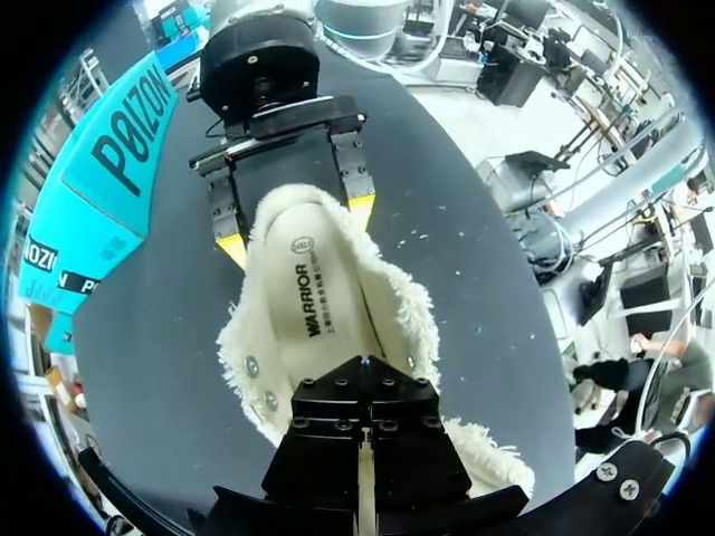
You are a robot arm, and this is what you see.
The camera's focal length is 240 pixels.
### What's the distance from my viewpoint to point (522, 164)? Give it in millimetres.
720

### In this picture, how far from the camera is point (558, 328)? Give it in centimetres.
65.3

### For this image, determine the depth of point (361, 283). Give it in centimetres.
15.6

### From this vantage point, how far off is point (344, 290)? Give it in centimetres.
16.5

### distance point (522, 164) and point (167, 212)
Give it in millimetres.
1077

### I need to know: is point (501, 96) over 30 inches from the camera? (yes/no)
yes

